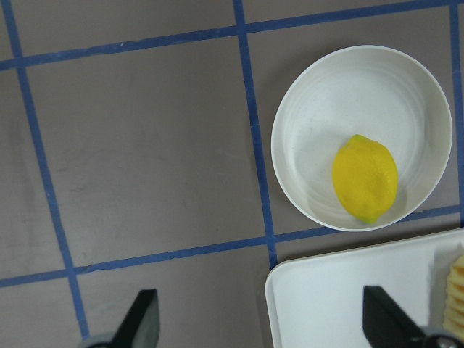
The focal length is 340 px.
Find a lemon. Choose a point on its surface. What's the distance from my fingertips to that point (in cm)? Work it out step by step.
Where the fingertips would meet: at (258, 295), depth ~ 16.0 cm
Lemon: at (365, 173), depth ~ 33.4 cm
Ahead = object depth - fingertip depth = 33.4 - 16.0 = 17.4 cm
Right of the fingertips ~ 11.8 cm
Down from the fingertips ~ -5.8 cm
Straight-line distance = sqrt(ahead**2 + right**2 + down**2) = sqrt(17.4**2 + 11.8**2 + (-5.8)**2) = 21.8 cm
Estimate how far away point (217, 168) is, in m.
0.385
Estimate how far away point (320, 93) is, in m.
0.372
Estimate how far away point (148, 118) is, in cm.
37.1
